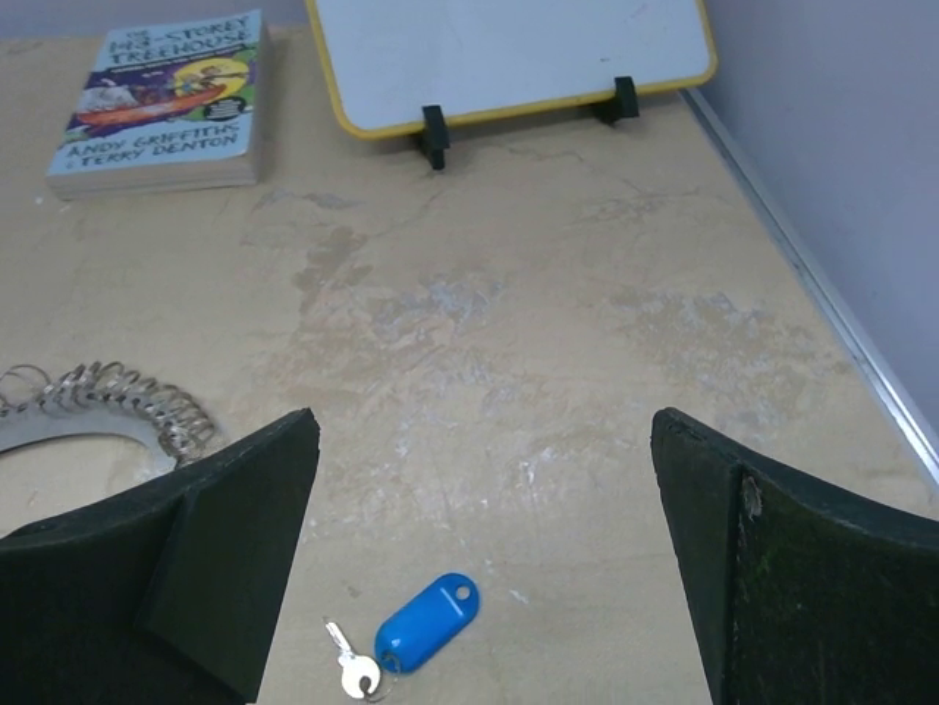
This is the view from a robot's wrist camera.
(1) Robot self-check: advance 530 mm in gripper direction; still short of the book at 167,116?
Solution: no
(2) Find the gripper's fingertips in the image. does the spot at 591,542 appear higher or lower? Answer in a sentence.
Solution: In the image, the spot at 591,542 appears lower than the gripper's fingertips.
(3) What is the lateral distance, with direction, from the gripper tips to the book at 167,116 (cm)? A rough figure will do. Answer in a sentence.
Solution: Measured left/right from the fingertips, the book at 167,116 sits 22 cm to the left.
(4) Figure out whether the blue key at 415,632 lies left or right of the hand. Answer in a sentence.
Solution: For alignment with the blue key at 415,632, the direction of travel is left.
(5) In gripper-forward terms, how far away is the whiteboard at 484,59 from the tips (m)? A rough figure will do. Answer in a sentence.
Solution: The gripper's remaining advance to be level with the whiteboard at 484,59 is 0.34 m.
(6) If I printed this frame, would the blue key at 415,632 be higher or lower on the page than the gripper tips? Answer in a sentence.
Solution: In the frame, the blue key at 415,632 appears lower than the gripper tips.
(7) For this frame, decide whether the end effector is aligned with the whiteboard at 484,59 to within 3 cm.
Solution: no
